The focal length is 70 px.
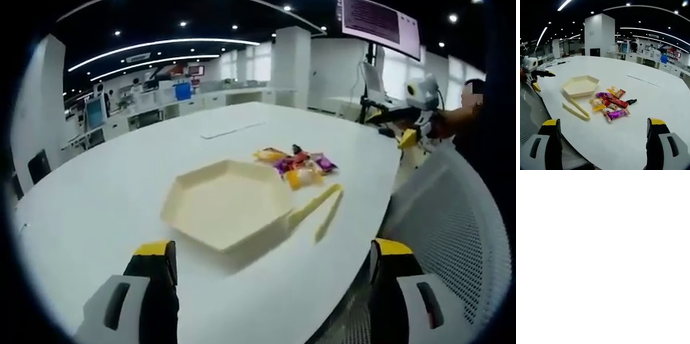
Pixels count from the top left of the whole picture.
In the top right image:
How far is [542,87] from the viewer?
40.5cm

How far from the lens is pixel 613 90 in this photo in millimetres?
360

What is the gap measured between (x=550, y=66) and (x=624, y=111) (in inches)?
49.44

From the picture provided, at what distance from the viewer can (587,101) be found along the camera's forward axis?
0.322m

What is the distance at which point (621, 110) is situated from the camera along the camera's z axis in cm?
26.0

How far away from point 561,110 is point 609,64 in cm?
74.7

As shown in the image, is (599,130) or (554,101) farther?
(554,101)

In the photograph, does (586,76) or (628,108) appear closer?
(628,108)

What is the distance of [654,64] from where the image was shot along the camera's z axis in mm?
2692

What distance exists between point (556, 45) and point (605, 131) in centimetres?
661.5

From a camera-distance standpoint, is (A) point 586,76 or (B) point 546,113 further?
(A) point 586,76

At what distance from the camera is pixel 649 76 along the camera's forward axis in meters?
0.625

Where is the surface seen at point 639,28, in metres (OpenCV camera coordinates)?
(2.248, -3.680, 3.439)

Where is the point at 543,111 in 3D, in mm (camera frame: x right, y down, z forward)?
(-285, 123, 244)

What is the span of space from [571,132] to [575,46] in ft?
22.182

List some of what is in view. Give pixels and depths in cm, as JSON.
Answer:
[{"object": "white table", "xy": [662, 106], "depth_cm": 28.2}]

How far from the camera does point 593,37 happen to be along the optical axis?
2.705 metres

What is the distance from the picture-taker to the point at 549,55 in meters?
4.204
